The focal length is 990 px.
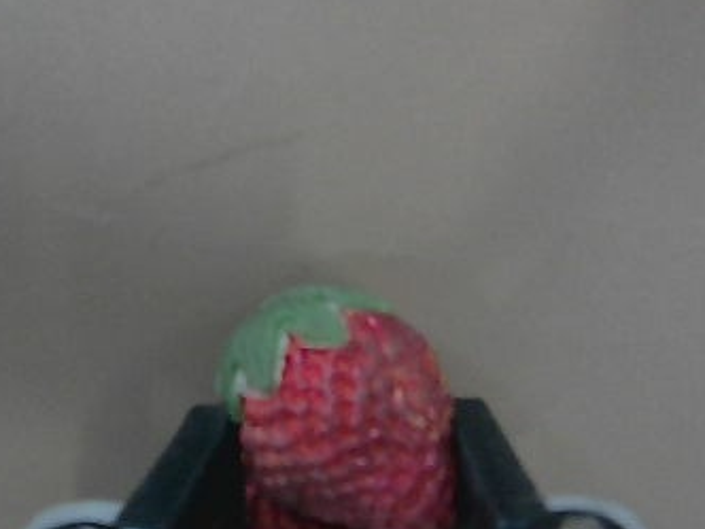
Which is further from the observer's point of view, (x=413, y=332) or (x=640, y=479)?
(x=640, y=479)

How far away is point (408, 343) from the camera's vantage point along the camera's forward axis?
140mm

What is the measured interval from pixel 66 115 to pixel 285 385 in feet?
0.165

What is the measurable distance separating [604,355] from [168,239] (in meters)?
0.070

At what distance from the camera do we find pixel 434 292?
6.10 inches

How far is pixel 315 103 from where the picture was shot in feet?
0.467

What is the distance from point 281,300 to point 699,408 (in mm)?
70

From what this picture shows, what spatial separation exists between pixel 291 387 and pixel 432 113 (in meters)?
0.044

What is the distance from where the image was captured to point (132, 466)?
16.4cm

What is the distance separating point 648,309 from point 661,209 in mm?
16

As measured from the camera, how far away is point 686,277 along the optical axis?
15.6 centimetres

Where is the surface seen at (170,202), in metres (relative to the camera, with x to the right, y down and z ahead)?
(-0.027, -0.009, 0.147)

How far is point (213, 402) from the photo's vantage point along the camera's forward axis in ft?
0.526

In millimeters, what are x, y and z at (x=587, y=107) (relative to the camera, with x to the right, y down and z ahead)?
(33, -23, 145)

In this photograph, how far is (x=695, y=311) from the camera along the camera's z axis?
0.159 m

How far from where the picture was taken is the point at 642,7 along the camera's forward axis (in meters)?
0.140

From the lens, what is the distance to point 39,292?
15.1cm

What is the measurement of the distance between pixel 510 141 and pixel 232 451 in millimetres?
60

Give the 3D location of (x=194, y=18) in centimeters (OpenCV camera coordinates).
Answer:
(-2.2, -3.4, 13.7)
